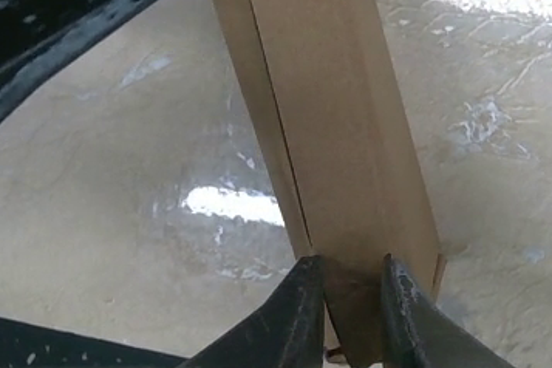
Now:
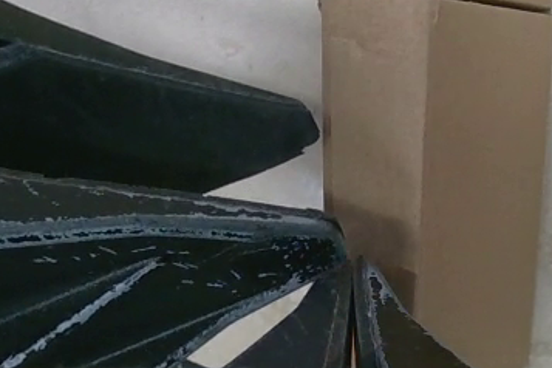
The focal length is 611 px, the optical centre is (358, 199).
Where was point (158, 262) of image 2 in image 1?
moved
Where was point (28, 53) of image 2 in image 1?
moved
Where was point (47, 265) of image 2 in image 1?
moved
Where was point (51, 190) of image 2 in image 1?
moved
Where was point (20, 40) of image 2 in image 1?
moved
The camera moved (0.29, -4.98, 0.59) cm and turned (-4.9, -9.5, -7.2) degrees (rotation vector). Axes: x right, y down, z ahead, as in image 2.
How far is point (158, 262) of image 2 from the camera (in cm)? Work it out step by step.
Match in image 1: it moved, so can't triangulate
Depth ≈ 10.9 cm
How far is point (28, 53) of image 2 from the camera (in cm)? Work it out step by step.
Match in image 1: it moved, so can't triangulate
Depth ≈ 11.9 cm
